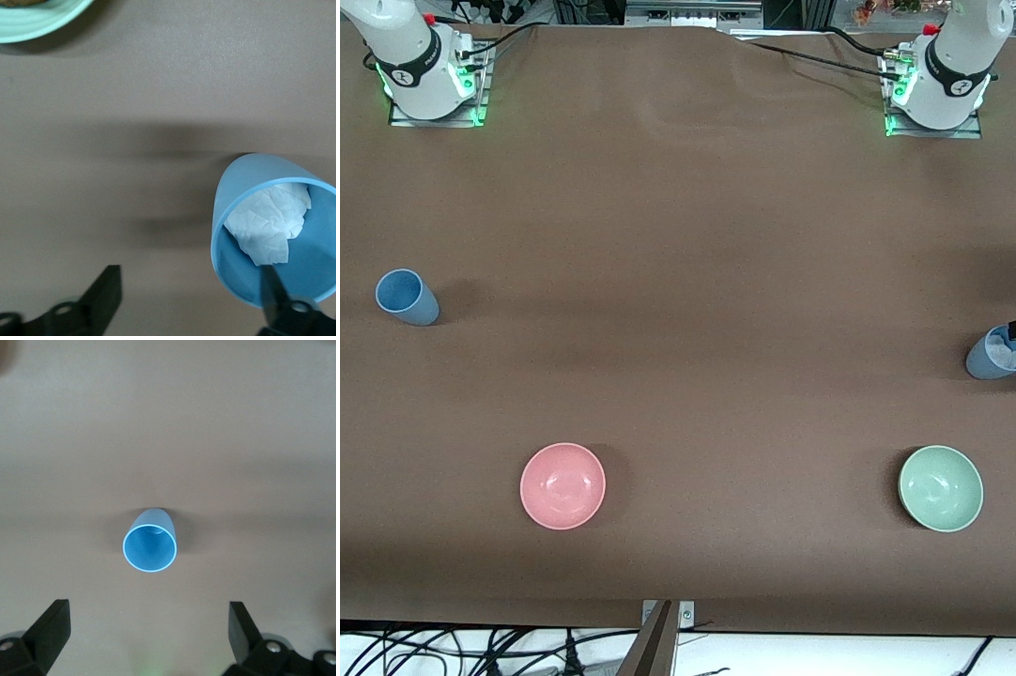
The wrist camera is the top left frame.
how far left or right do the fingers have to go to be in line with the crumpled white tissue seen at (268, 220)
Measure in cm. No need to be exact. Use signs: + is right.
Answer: +5
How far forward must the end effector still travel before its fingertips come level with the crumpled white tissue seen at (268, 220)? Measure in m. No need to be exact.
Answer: 0.03
